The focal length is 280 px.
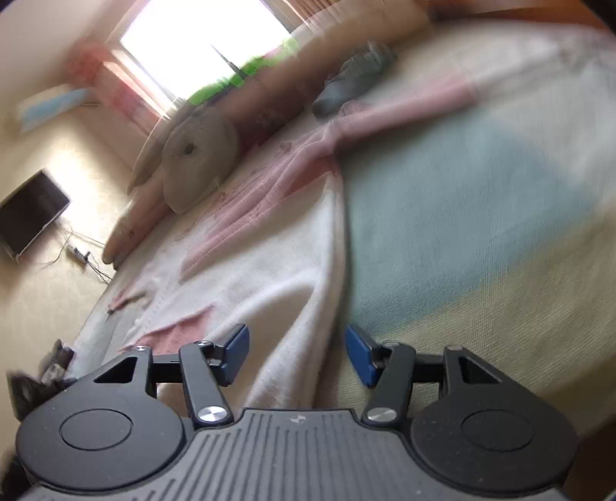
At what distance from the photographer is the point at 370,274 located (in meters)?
0.182

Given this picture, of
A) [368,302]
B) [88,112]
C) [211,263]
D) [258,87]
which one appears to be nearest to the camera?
[368,302]

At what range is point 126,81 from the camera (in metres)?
2.034

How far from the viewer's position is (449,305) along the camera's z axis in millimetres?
129

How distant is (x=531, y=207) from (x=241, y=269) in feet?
0.890

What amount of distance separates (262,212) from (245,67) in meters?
0.757

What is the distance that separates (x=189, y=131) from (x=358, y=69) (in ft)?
1.938

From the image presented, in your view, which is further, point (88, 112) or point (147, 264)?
point (88, 112)

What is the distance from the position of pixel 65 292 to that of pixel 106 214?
2.762 ft

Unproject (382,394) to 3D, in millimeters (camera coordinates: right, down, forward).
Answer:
(22, 33, 66)

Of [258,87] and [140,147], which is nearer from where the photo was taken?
[258,87]

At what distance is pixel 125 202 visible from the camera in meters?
2.340

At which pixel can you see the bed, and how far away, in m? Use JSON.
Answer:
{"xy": [481, 231], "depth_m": 0.140}

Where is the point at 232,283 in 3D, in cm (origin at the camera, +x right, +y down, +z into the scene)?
(-6.9, 2.0, 29.8)

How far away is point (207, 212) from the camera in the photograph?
674mm

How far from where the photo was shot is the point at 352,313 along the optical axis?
170 millimetres

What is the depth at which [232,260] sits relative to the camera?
1.112 feet

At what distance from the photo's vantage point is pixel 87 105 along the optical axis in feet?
6.948
